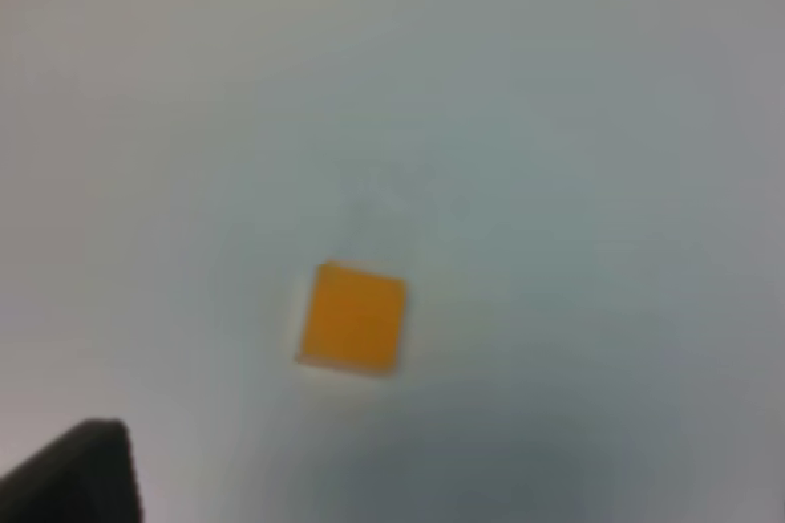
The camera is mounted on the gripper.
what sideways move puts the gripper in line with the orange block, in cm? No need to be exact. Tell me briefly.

About 3 cm to the left, I think.

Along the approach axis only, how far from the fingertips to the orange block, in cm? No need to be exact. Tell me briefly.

Approx. 21 cm.

